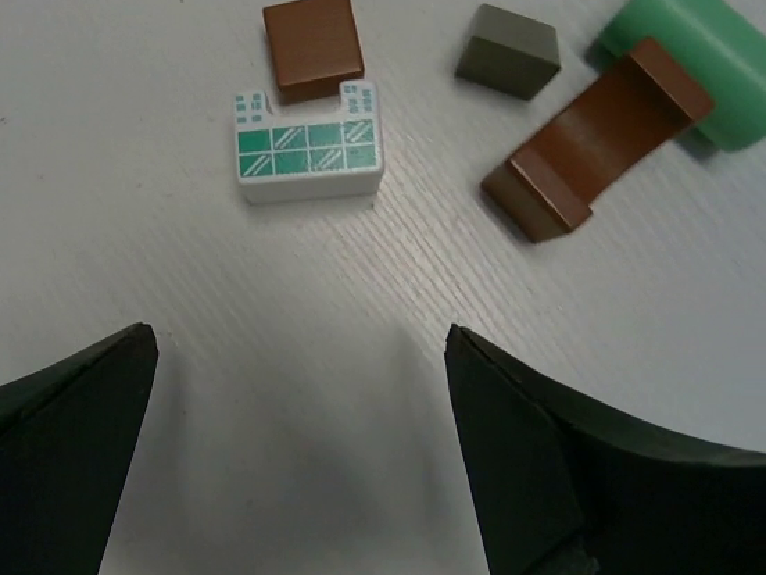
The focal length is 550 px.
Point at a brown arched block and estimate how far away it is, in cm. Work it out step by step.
Position in the image: (644, 100)
Edges: (566, 108), (622, 171)
Size in the image = √((622 - 566)² + (171 - 108)²) = 84 px
Real size ≈ 2.8 cm
Depth = focal length × real size / size in the image = 550 × 2.8 / 84 = 18.3 cm
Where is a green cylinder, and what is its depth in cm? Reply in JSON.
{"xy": [712, 40], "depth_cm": 16.0}
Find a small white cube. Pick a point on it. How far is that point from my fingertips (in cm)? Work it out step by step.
Where the fingertips would meet: at (299, 339), depth ≈ 14.9 cm
Small white cube: at (292, 159), depth ≈ 16.3 cm
Ahead = object depth - fingertip depth = 16.3 - 14.9 = 1.4 cm
Right of the fingertips ≈ -0.3 cm
Down from the fingertips ≈ -5.2 cm
Straight-line distance = √(ahead² + right² + down²) = √(1.4² + (-0.3)² + (-5.2)²) = 5.4 cm
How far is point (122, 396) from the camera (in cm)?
12.7
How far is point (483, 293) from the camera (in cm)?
18.7
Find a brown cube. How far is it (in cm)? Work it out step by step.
Position in the image: (311, 34)
Edges: (305, 0), (324, 95)
Size in the image = √((324 - 305)² + (95 - 0)²) = 97 px
Real size ≈ 3.1 cm
Depth = focal length × real size / size in the image = 550 × 3.1 / 97 = 17.6 cm
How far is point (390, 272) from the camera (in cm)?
18.9
